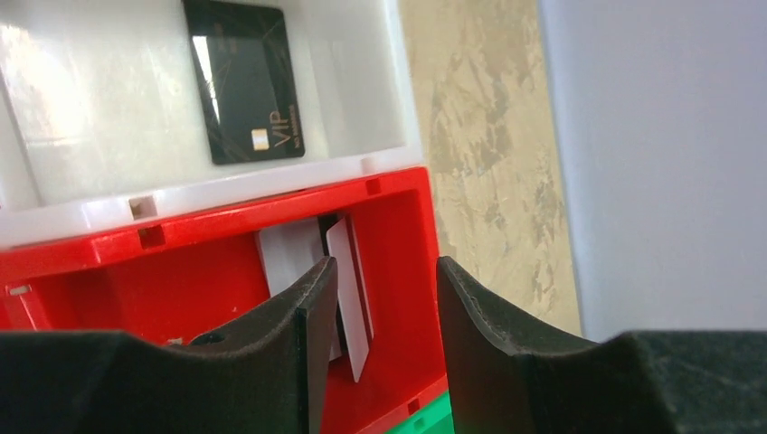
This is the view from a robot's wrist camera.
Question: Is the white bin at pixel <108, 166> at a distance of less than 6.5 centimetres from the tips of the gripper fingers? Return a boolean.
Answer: false

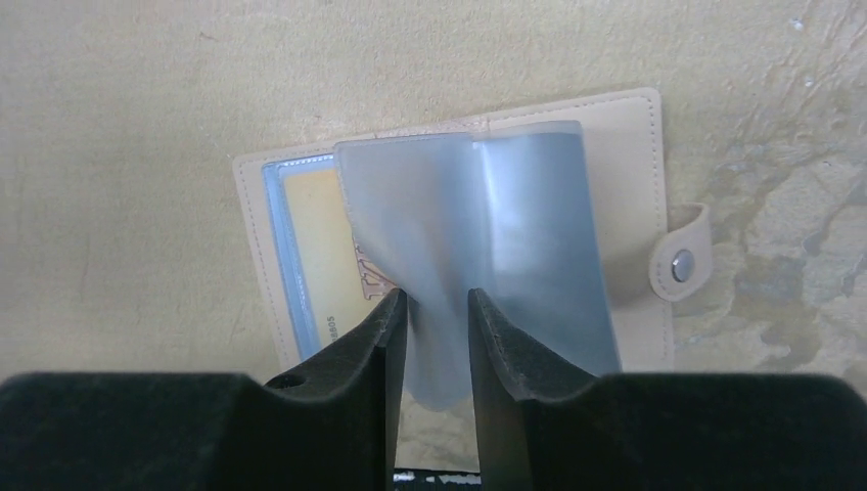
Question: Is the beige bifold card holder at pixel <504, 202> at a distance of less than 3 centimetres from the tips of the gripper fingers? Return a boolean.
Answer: false

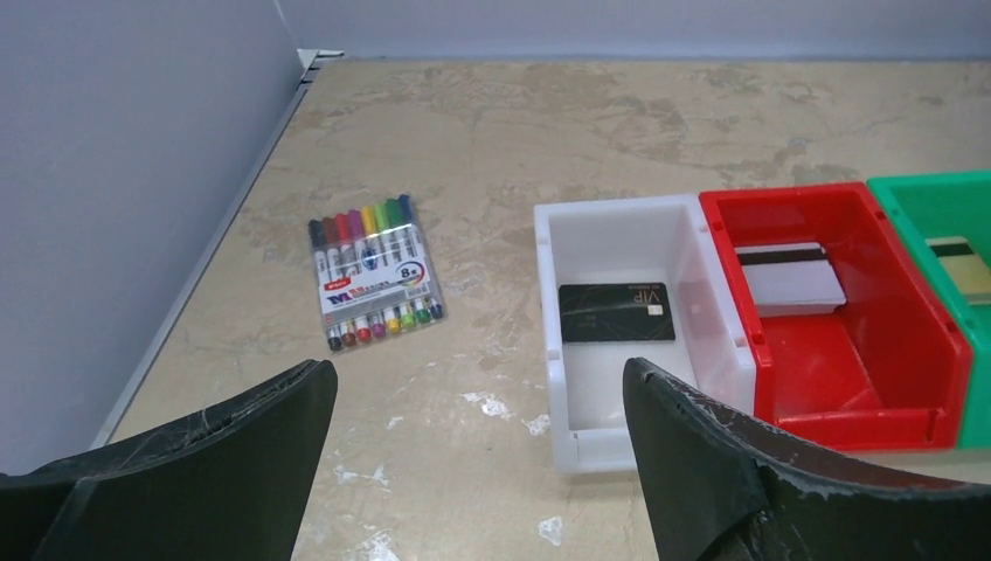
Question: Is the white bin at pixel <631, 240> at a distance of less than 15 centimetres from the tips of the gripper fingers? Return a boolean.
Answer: false

